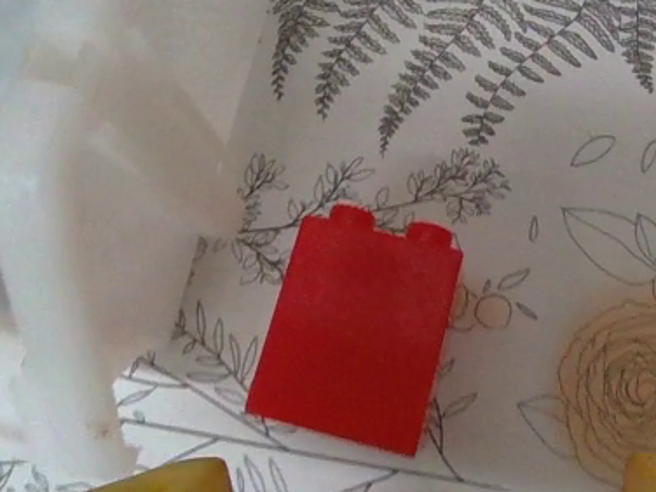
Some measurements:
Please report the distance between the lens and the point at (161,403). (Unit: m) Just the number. 0.160
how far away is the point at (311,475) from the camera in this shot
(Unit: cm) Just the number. 15.0
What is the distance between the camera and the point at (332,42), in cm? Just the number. 17.6
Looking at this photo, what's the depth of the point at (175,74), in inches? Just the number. 5.2
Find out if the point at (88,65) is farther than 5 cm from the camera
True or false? True
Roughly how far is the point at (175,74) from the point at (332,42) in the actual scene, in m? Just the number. 0.057
